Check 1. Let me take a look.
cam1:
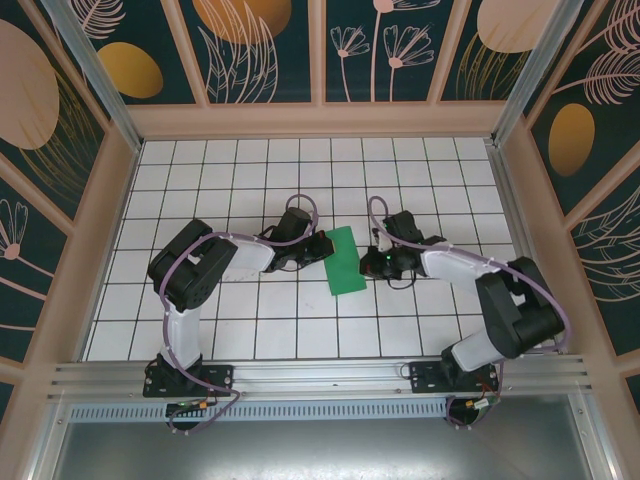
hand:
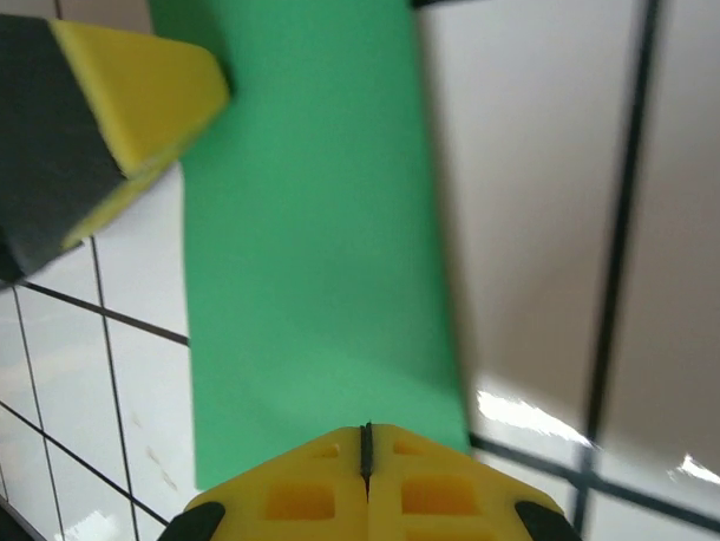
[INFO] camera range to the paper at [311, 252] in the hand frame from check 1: 13.1 centimeters
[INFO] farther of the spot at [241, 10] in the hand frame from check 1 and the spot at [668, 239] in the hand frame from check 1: the spot at [241, 10] in the hand frame from check 1
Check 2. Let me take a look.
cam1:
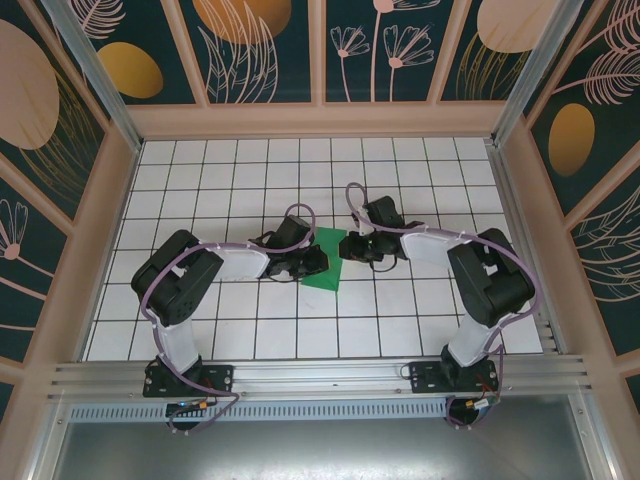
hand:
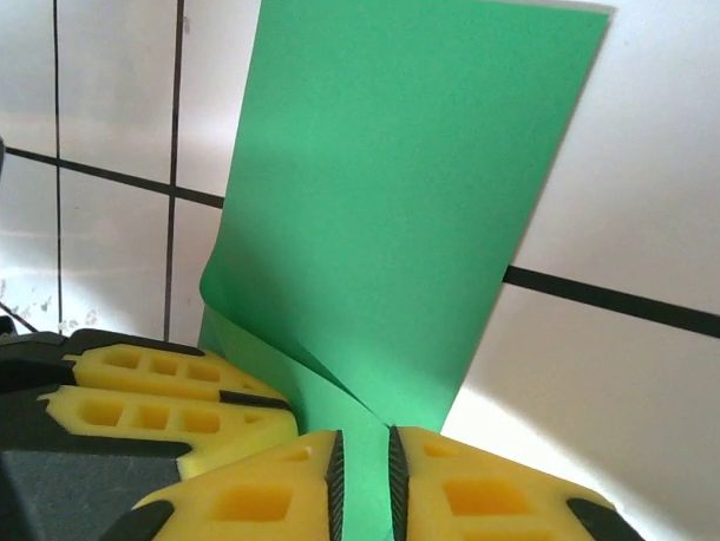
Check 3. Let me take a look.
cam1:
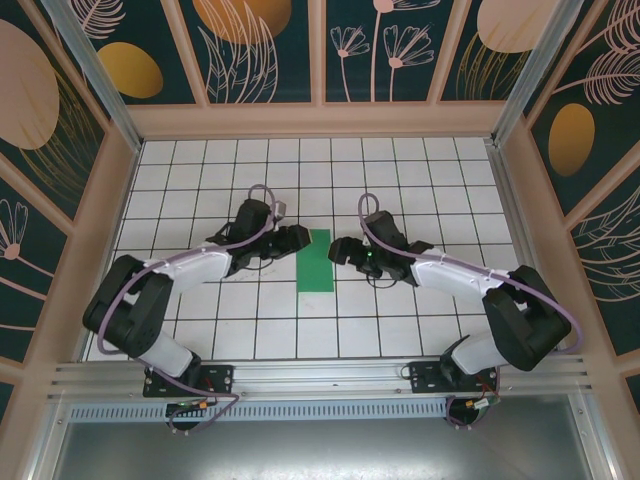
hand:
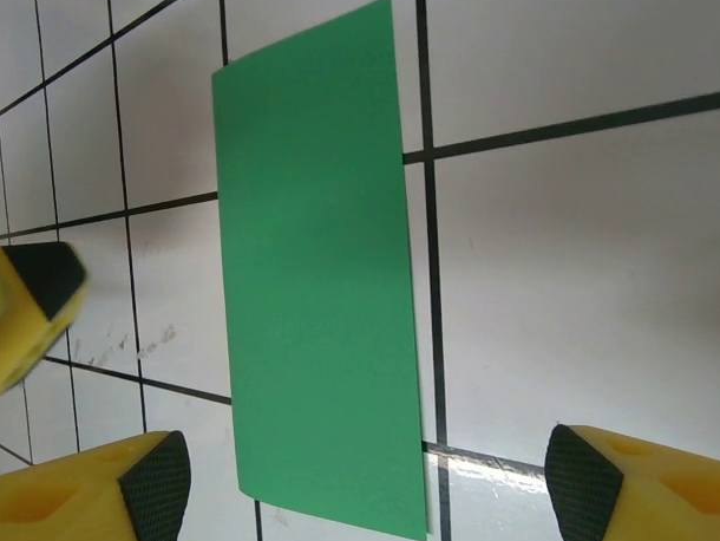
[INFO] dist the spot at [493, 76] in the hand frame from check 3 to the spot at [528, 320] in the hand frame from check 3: 7.4 centimeters
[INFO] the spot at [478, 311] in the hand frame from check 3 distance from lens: 14.8 centimeters
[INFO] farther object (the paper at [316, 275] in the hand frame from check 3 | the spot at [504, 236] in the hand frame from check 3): the paper at [316, 275] in the hand frame from check 3
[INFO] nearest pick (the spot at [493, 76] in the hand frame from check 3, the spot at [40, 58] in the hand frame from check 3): the spot at [493, 76] in the hand frame from check 3
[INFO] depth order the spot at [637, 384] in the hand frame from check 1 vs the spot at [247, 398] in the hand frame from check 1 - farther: the spot at [247, 398] in the hand frame from check 1
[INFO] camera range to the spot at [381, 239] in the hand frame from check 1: 11.7 centimeters
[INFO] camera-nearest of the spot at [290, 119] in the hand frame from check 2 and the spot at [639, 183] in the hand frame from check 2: the spot at [639, 183] in the hand frame from check 2
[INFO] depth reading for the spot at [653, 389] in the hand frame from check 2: 8.5 centimeters
